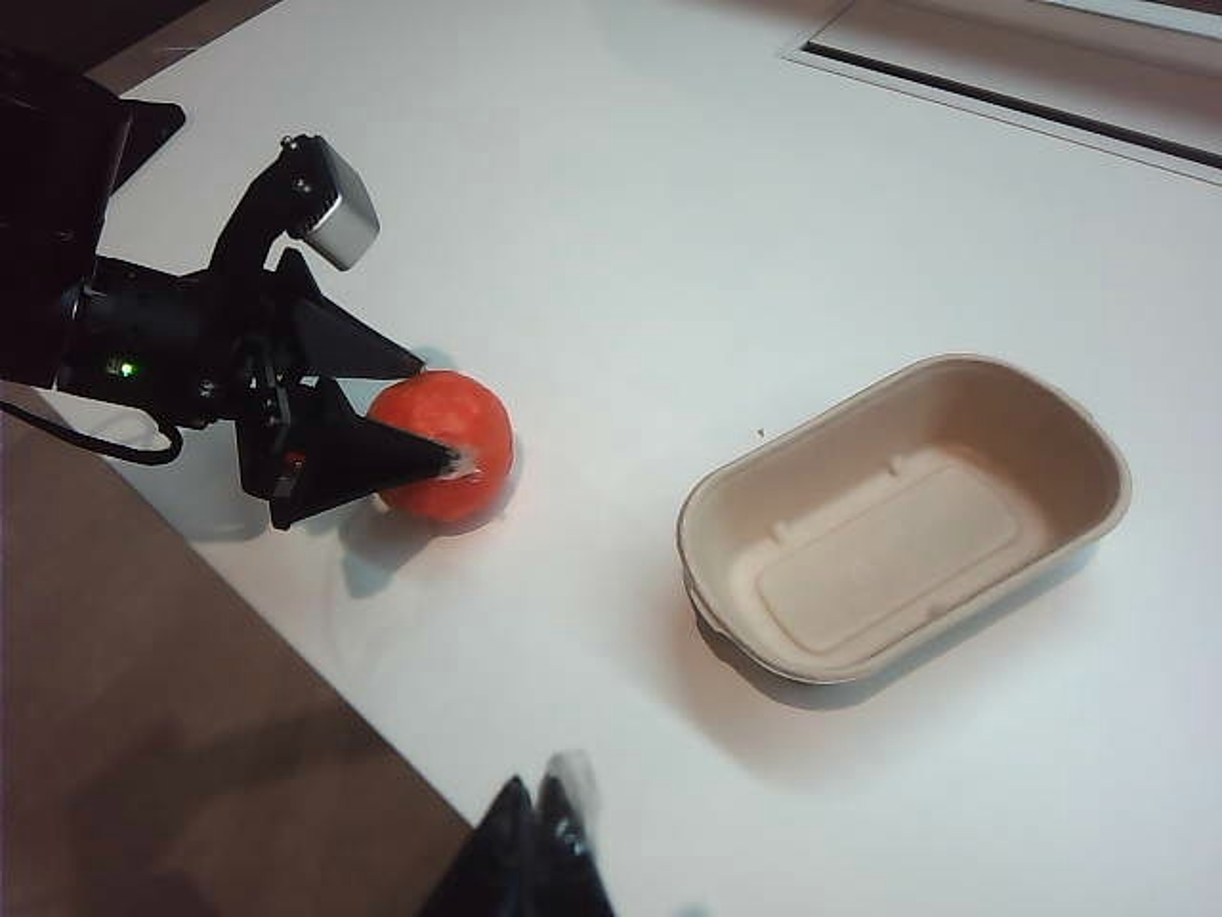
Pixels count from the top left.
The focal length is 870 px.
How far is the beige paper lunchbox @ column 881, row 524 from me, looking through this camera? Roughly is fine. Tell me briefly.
The beige paper lunchbox @ column 881, row 524 appears at a camera distance of 42 centimeters.
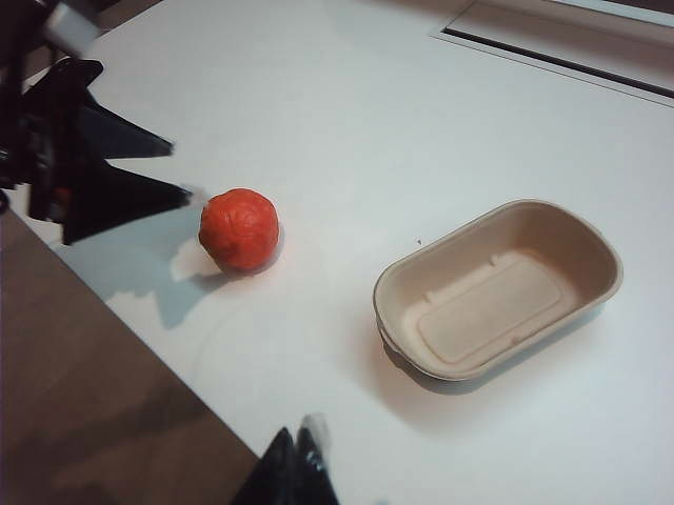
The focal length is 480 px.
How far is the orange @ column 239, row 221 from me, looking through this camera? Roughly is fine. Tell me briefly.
The orange @ column 239, row 221 appears at a camera distance of 43 centimeters.
